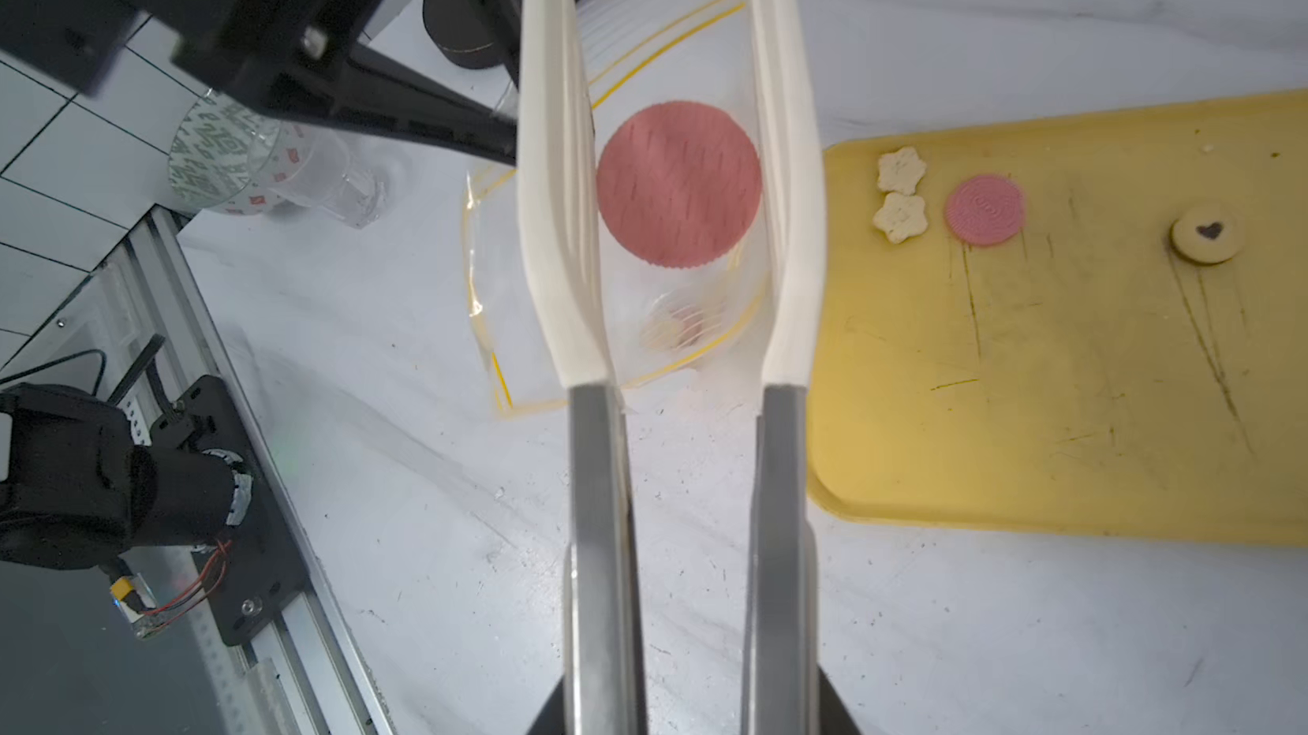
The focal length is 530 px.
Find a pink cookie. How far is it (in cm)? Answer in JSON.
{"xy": [985, 204], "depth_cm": 32.0}
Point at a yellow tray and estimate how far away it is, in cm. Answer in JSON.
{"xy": [1059, 382], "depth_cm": 28.9}
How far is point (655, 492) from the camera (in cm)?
32.9
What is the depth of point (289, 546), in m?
0.369
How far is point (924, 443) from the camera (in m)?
0.297
